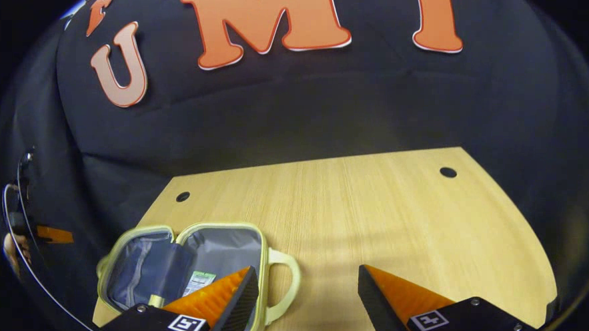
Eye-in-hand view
Q: Can you measure the point at column 484, row 216 to the point at column 483, row 151? (in mm)
A: 386
Q: How far back from the lens is the handle at column 284, row 284? (in mm)
A: 343
Q: From this vantage point, how far off is the point at column 449, row 227? (in mm)
A: 369
Q: In this image, which is closer: the point at column 390, row 135 or the point at column 154, row 53?
A: point at column 154, row 53
Q: Tell me how far into the scene the point at column 299, row 230 sits, measured from the camera. (in mm)
A: 457
Q: Between the point at column 484, row 216 and the point at column 483, row 151, what's closest to the camera?
A: point at column 484, row 216
Q: What distance is the point at column 429, row 163 from the camera at? (in mm)
A: 576
Q: Estimate how far the handle at column 284, row 284 lies from the point at column 390, row 135 in the physical scene. (in mm)
A: 533
